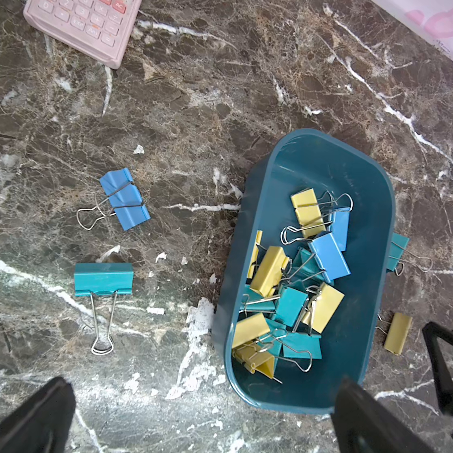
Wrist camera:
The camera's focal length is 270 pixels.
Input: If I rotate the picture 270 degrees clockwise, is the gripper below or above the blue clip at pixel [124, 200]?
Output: above
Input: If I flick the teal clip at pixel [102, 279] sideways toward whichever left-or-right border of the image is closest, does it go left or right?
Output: left
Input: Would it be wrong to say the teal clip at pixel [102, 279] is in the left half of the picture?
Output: no
